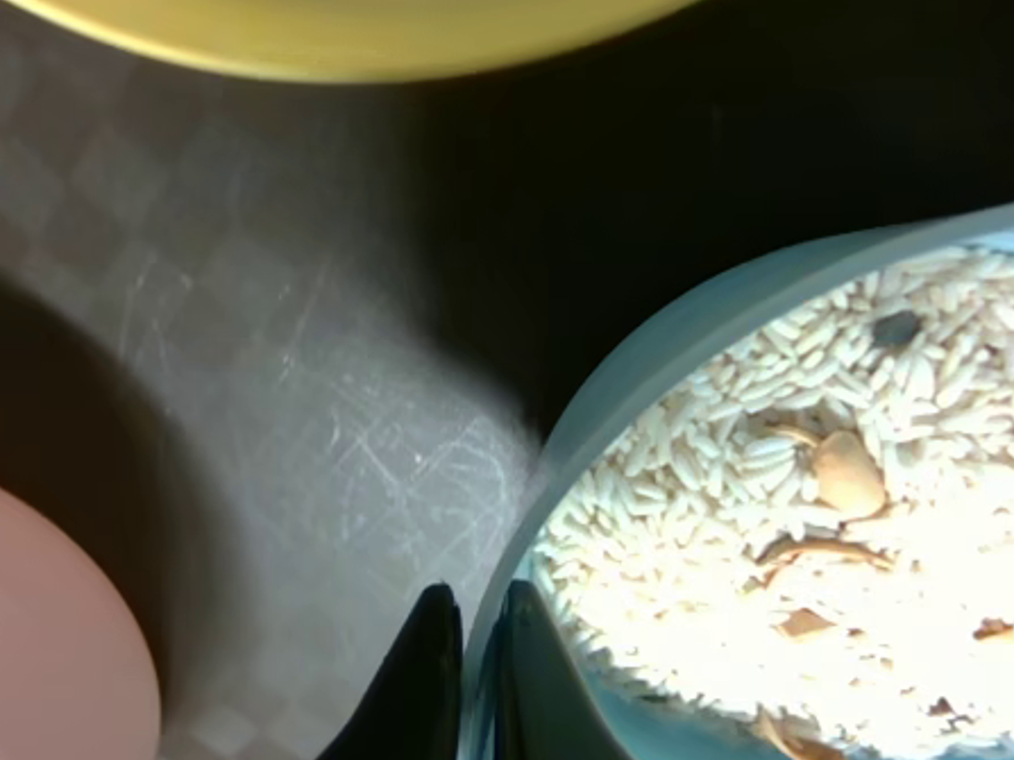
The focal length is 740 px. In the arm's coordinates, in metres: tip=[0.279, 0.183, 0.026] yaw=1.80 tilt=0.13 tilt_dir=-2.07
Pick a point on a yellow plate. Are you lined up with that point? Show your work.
Yellow plate: at (348, 28)
Going straight down, the gripper lands at: (489, 512)
Gap right in the picture ≈ -0.018 m
Gap up in the picture ≈ 0.075 m
Picture right, in the arm's axes = (cos(yaw), sin(yaw)) = (cos(1.80), sin(1.80)) = (-0.227, 0.974)
Picture up, in the arm's axes = (-sin(yaw), cos(yaw)) = (-0.974, -0.227)
Move = gap right × picture right + gap up × picture up = -0.018 × (-0.227, 0.974) + 0.075 × (-0.974, -0.227) = (-0.069, -0.035) m
Goal = tip + move = (0.279, 0.183) + (-0.069, -0.035) = (0.210, 0.148) m
Length of the move = √((-0.069)² + (-0.035)²) = 0.077 m
Lined up (within 0.02 m)? 0.077 ≥ 0.02, so no
